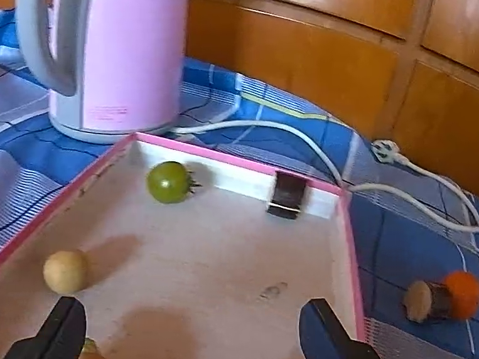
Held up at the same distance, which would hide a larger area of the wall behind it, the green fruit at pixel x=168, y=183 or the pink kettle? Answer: the pink kettle
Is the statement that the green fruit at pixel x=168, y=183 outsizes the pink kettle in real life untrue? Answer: yes
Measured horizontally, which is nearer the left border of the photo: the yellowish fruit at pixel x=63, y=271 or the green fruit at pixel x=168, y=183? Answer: the yellowish fruit
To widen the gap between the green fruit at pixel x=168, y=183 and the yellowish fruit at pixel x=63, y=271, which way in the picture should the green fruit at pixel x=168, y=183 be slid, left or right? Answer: right
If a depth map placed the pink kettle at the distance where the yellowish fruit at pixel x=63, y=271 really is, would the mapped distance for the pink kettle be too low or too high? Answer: too low
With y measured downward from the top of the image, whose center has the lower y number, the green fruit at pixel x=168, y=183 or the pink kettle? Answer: the pink kettle
